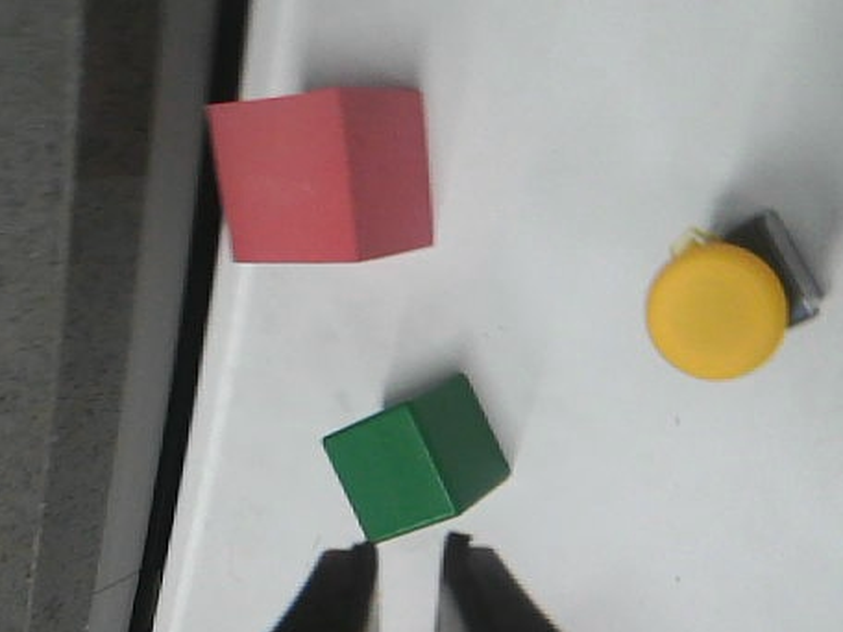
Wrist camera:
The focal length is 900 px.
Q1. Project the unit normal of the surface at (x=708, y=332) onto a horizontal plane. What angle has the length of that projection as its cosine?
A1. about 87 deg

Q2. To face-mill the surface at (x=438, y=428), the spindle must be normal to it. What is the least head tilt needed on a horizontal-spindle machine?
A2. about 1 deg

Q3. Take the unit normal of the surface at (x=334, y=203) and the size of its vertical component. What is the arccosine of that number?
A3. about 4 deg

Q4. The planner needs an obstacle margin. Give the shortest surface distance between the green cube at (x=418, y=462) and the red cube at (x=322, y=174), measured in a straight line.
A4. about 5.3 cm

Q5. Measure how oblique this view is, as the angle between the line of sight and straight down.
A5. about 33 deg

